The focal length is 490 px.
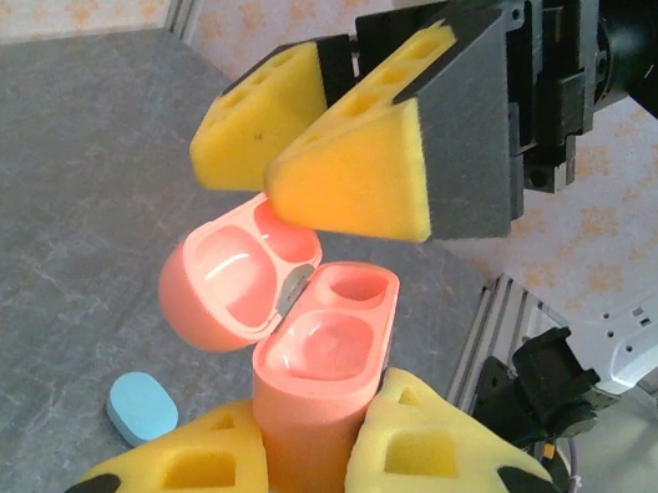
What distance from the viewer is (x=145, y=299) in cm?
45.8

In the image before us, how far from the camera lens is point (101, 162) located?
0.55m

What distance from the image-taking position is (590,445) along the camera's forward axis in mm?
637

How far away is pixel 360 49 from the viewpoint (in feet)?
0.59

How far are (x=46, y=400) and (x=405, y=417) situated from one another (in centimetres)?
37.3

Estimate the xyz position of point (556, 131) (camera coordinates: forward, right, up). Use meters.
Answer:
(0.145, 0.066, 0.034)

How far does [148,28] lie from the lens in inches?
32.22

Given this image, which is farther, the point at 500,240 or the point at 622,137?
the point at 500,240

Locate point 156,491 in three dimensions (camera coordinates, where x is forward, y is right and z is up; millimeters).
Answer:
(60, -21, -30)

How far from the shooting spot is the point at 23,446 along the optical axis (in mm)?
331

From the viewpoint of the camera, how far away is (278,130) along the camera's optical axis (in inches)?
6.66

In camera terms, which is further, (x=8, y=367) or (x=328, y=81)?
(x=8, y=367)

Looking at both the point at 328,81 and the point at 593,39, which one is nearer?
the point at 593,39

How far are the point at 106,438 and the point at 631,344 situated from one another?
44.0cm

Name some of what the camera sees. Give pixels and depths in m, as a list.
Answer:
- blue case (142, 407): 0.367 m
- lid (231, 283): 0.086 m

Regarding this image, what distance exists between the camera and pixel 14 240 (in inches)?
16.90

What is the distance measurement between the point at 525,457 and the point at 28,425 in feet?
1.25

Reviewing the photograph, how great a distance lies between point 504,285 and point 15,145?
70.5 cm
